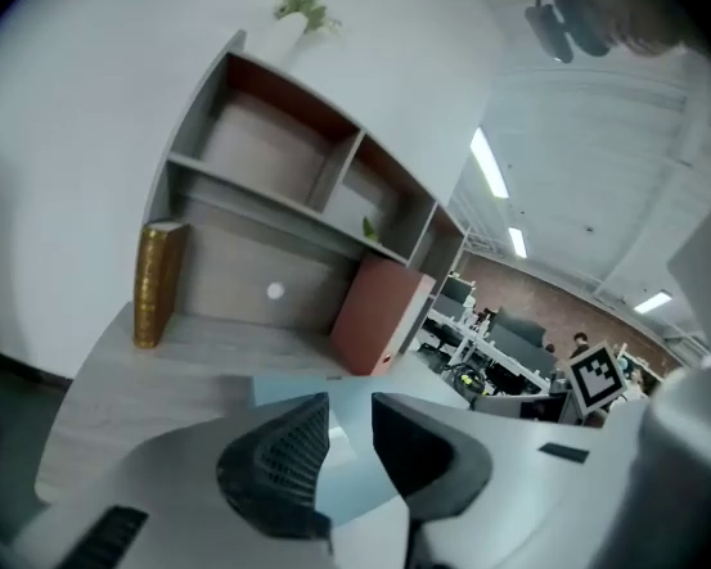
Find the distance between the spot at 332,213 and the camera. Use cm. 53.2 centimeters
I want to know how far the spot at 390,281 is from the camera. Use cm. 51.1 centimeters
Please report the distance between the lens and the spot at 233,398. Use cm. 26.4 centimeters
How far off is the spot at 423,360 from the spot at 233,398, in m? 2.915 meters
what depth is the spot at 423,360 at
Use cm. 272.1 centimeters
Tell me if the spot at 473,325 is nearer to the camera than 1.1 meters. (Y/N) N
